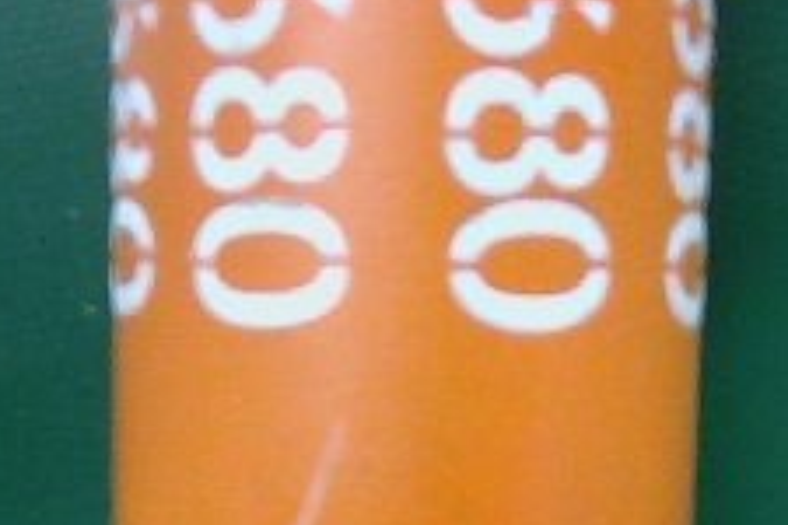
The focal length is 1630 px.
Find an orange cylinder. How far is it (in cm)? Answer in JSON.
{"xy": [415, 29], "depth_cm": 10.6}
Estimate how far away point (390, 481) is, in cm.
10.9
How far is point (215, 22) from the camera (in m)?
0.11
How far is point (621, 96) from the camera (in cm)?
11.0
